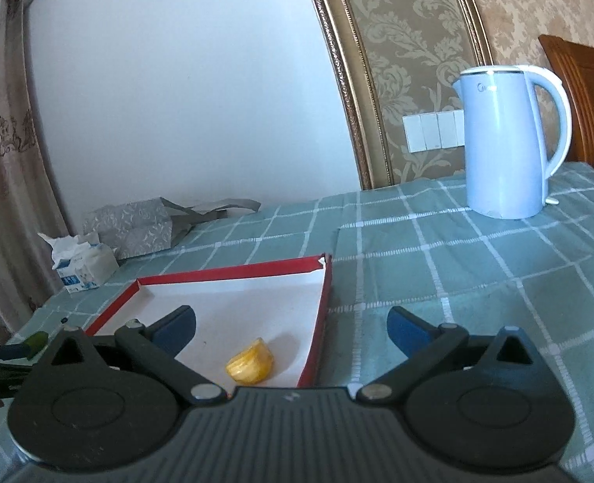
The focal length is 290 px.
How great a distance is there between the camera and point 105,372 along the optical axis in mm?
54

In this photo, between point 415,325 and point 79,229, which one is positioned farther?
point 79,229

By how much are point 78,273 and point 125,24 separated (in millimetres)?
833

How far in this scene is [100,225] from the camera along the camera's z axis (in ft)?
1.972

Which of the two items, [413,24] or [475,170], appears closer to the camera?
[475,170]

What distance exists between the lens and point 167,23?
0.647 meters

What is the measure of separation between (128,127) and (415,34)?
0.911 metres

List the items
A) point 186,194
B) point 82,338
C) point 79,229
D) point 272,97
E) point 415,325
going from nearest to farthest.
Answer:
point 82,338
point 415,325
point 272,97
point 186,194
point 79,229

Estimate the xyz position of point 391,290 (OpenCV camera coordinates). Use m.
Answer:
(0.105, 0.055, 0.310)

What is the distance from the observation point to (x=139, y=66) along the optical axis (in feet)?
2.354

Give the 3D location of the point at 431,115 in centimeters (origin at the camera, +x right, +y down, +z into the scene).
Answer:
(32.3, -29.9, 59.3)

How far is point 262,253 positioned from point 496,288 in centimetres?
35.0

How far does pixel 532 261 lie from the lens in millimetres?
264

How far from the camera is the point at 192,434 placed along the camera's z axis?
1.65 inches

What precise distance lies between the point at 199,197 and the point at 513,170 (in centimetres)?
84.1

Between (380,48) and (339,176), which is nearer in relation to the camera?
(380,48)

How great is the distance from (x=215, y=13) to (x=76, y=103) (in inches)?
26.03

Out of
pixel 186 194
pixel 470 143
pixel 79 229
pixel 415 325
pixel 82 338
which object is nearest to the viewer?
pixel 82 338

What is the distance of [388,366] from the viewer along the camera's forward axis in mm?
220

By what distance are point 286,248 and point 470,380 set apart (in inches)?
16.79

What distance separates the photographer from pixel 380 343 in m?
0.246

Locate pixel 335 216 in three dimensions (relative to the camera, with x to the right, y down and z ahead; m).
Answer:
(0.071, -0.046, 0.541)

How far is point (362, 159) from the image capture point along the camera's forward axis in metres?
0.662
